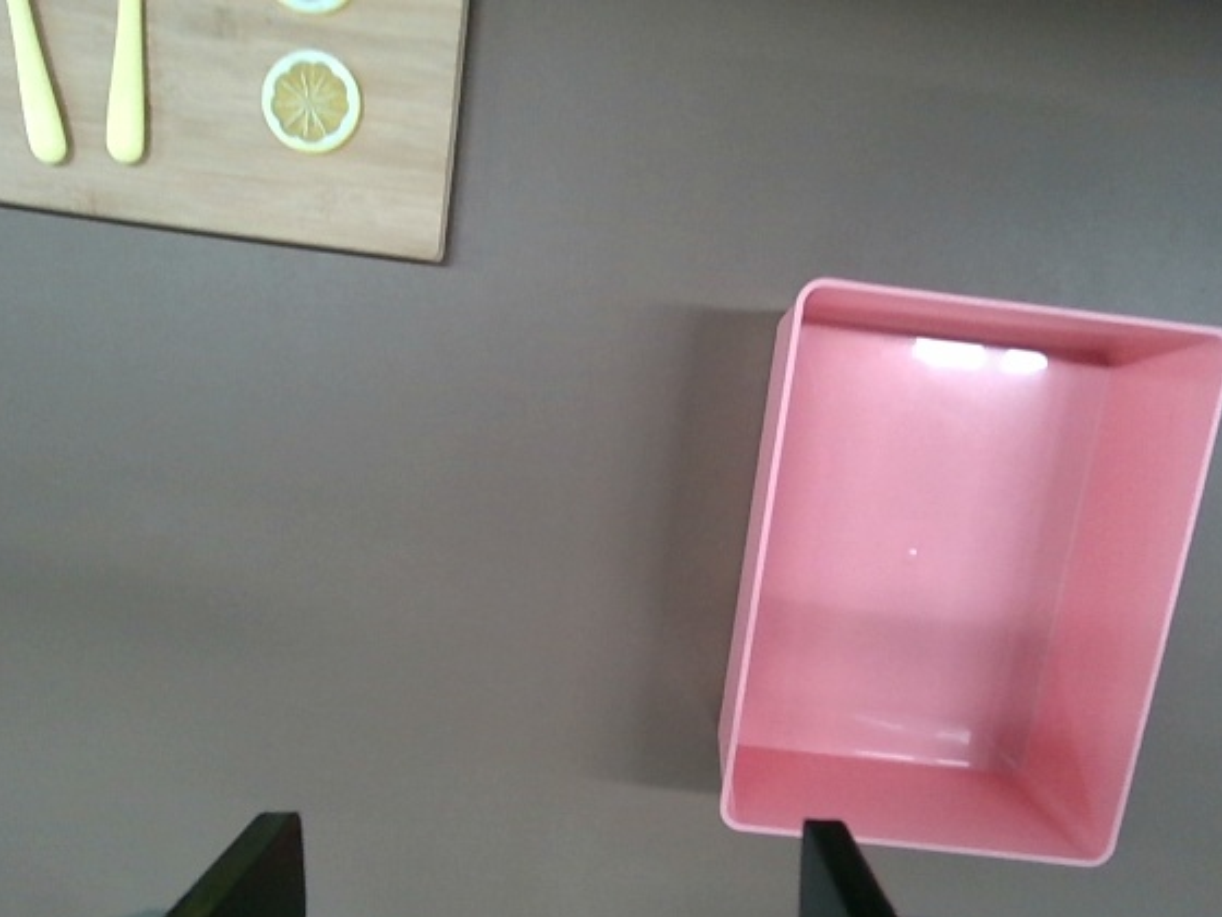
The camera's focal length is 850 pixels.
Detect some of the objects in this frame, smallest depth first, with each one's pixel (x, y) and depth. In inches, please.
- yellow utensil: [127, 92]; 19.9 in
- yellow utensil: [46, 138]; 20.0 in
- lemon slice: [310, 101]; 20.1 in

